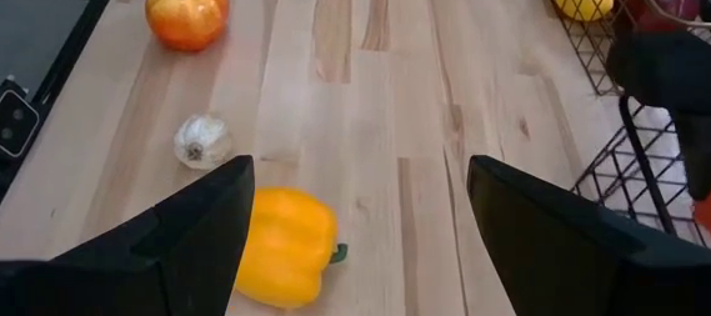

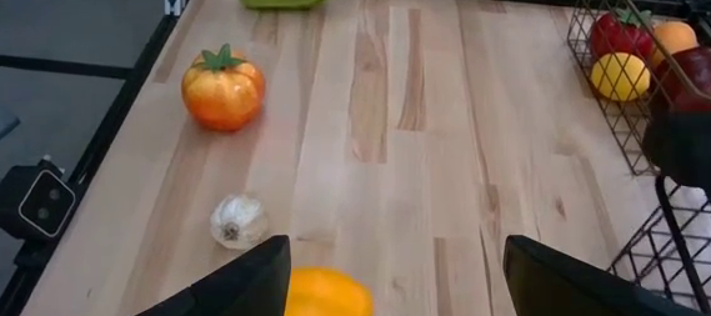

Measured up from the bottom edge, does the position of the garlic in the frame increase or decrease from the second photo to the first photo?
Increase.
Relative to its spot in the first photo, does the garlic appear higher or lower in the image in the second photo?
Lower.
